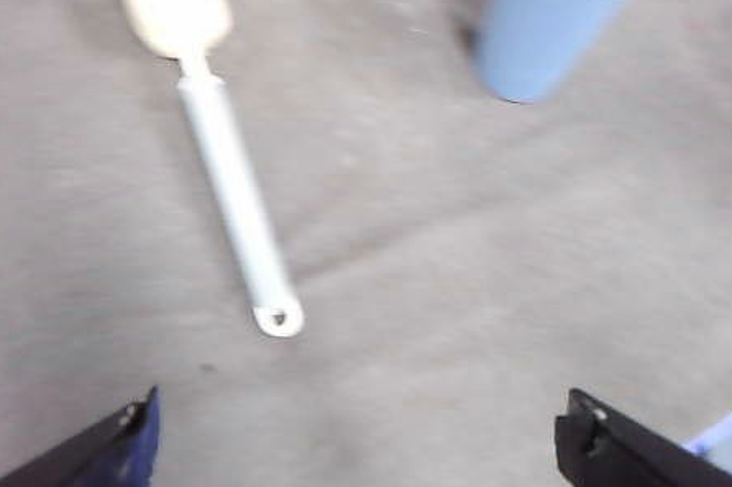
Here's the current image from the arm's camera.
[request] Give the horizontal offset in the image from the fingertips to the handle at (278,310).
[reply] Just about 4.4 centimetres left.
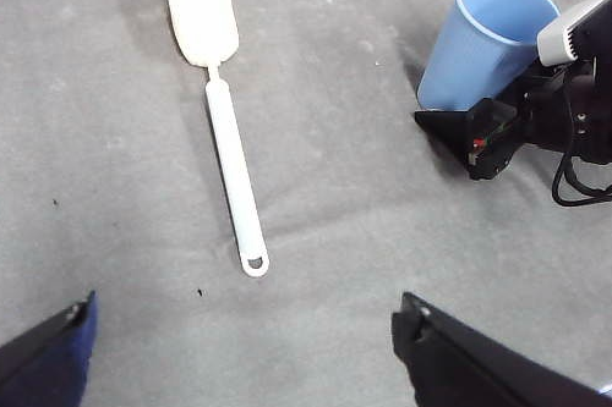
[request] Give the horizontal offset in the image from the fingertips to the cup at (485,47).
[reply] Just about 17.1 centimetres right.
